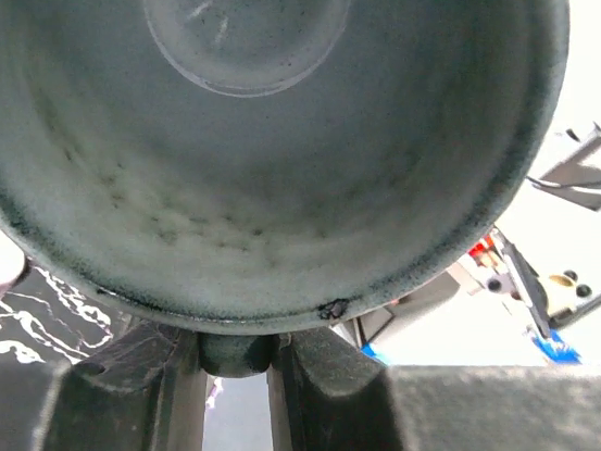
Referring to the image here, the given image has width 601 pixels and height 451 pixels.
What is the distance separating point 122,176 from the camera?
104mm

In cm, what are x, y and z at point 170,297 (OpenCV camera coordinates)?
(-2.6, 1.4, 9.1)

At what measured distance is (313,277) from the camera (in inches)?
3.83

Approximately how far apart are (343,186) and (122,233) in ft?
0.167

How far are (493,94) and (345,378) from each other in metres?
0.055

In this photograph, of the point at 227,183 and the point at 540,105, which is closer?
the point at 540,105

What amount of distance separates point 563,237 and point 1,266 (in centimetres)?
323.1

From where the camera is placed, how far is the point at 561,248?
3.023m

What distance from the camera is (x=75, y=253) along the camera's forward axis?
0.283 ft

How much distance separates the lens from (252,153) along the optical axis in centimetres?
12.0

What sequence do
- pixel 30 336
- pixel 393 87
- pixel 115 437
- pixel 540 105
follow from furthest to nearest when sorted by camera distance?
pixel 30 336
pixel 393 87
pixel 540 105
pixel 115 437

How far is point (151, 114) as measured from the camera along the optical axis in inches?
4.49

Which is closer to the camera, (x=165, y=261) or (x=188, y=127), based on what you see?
(x=165, y=261)

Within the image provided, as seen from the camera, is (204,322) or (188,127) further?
(188,127)

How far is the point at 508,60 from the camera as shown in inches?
3.22

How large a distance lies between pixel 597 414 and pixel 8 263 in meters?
0.455

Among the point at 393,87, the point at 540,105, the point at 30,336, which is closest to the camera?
the point at 540,105

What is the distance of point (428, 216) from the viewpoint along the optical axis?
0.305ft

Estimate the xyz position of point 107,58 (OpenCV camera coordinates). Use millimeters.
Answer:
(-46, -39, 106)

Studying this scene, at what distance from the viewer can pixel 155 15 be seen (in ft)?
0.373

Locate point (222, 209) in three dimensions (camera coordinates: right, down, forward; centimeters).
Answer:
(-1.9, -0.4, 11.2)
